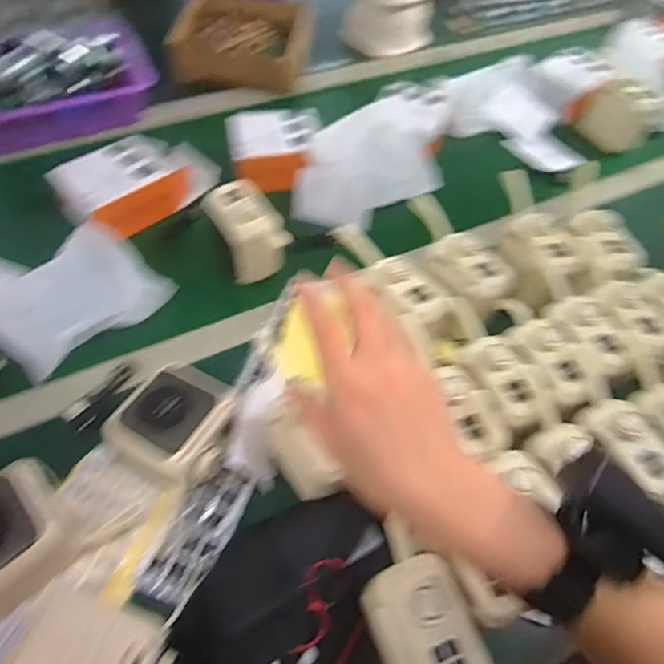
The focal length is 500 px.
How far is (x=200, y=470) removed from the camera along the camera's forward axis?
1.384ft

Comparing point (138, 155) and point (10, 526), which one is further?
point (138, 155)

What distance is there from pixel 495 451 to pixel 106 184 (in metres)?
0.53

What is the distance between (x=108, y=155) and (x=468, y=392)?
1.730ft

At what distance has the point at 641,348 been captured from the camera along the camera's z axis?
0.47m

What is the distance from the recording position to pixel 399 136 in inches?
28.03

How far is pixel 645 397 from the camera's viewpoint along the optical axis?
0.45 m

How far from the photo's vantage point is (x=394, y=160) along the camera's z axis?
0.69 meters

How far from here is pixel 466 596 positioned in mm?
344

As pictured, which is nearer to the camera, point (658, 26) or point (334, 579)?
point (334, 579)

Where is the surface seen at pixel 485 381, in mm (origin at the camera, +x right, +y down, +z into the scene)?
(140, 45, 451)

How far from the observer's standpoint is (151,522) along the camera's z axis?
432 mm

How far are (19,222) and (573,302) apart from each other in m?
0.76

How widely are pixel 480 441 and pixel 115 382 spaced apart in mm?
362

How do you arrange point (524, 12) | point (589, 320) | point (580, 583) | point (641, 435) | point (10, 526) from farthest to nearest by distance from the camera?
point (524, 12) → point (589, 320) → point (641, 435) → point (10, 526) → point (580, 583)

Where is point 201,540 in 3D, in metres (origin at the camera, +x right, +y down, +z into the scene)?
(-0.112, 0.179, 0.426)

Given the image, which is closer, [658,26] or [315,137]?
[315,137]

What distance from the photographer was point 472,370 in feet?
1.50

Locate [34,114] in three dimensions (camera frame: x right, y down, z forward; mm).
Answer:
(-421, -308, 701)

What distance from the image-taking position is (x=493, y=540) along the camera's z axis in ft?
0.83

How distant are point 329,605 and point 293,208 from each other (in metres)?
0.48

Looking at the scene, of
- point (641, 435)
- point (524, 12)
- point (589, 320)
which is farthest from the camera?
point (524, 12)

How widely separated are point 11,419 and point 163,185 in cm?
31.7
